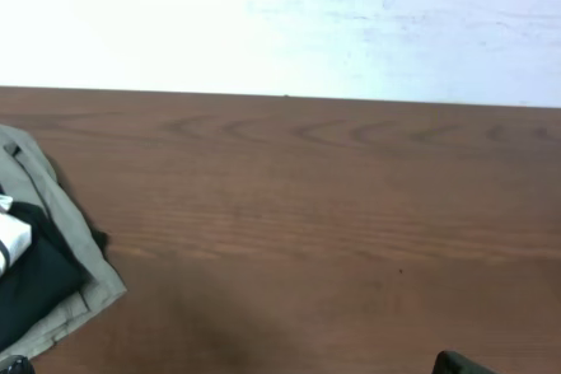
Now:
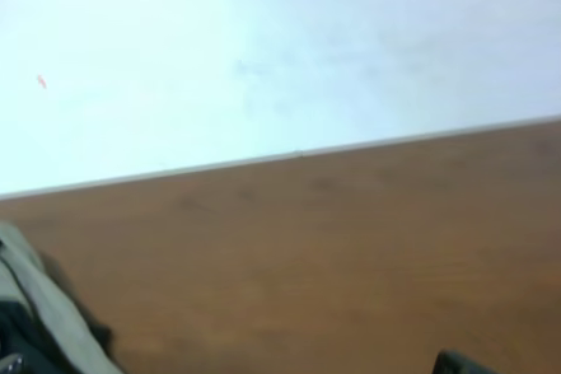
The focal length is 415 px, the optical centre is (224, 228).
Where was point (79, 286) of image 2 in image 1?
[79, 192]
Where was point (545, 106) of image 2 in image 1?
[509, 93]
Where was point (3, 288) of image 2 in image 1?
[25, 192]
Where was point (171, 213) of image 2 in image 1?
[163, 134]
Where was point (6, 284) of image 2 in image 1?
[28, 189]
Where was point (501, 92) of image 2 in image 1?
[476, 73]
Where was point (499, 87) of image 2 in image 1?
[476, 68]
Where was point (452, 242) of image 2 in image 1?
[389, 206]
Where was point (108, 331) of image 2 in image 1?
[105, 236]
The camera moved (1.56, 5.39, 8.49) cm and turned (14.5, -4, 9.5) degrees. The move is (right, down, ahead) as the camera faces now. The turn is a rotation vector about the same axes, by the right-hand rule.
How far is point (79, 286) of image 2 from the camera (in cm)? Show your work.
Same point in image 1: (79, 192)
Lens distortion: small
With the camera's turn undone = (79, 192) rotated by (-14.5, 4, -9.5) degrees = (113, 319)
Disparity in x = 113 - 79 = 34 px
Pixels from centre = 113 - 224 = -111 px
Depth = (focal length * move right - pixels from centre * move ahead) / disparity = (415 * 1.56 - (-111) * 8.49) / 34 = (647.4 - (-942.39)) / 34 = 1589.79 / 34 = 46.8 cm
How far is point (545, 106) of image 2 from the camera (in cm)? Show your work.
Same point in image 1: (509, 93)
Lens distortion: small
With the camera's turn undone = (509, 93) rotated by (-14.5, 4, -9.5) degrees = (516, 152)
Disparity in y = 152 - 106 = 46 px
Pixels from centre = 152 - 228 = -76 px
Depth = (focal length * move down - pixels from centre * move ahead) / disparity = (415 * 5.39 - (-76) * 8.49) / 46 = (2236.85 - (-645.24)) / 46 = 2882.09 / 46 = 62.7 cm
